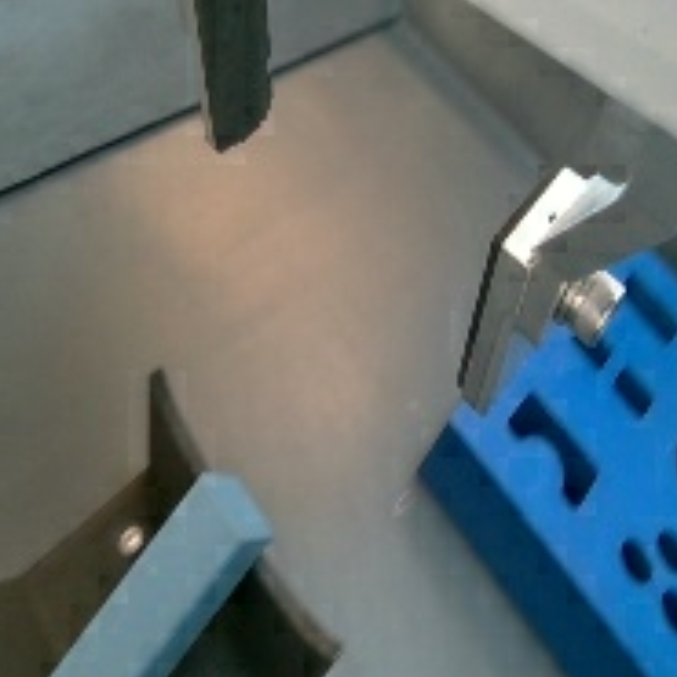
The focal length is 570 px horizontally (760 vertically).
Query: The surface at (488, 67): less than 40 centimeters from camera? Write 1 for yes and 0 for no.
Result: 0
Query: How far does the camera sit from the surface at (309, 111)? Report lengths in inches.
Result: 19.1 inches.
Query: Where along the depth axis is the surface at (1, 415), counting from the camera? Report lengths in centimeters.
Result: 29.8 centimeters.
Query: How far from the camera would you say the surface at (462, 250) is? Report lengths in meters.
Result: 0.459 meters.
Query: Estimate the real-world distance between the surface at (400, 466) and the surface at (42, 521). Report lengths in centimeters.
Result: 20.1 centimeters.
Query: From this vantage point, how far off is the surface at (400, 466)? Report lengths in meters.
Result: 0.353 meters.
